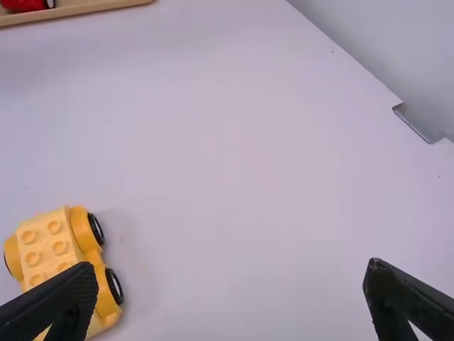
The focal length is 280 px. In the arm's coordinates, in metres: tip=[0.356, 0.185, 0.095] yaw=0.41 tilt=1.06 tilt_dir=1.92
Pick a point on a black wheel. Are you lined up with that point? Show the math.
Black wheel: at (112, 280)
Going straight down, the gripper lands at: (210, 322)
Offset right in the picture ≈ -0.070 m
Offset up in the picture ≈ 0.023 m
Picture right, in the arm's axes = (cos(yaw), sin(yaw)) = (cos(0.41), sin(0.41)) = (0.917, 0.399)
Picture up, in the arm's axes = (-sin(yaw), cos(yaw)) = (-0.399, 0.917)
Move = offset right · picture right + offset up · picture up = -0.070 · (0.917, 0.399) + 0.023 · (-0.399, 0.917) = (-0.073, -0.007) m
Goal = tip + move = (0.356, 0.185) + (-0.073, -0.007) = (0.283, 0.178) m
Length of the move = √((-0.073)² + (-0.007)²) = 0.073 m
Lined up (within 0.02 m)? 0.073 ≥ 0.02, so no
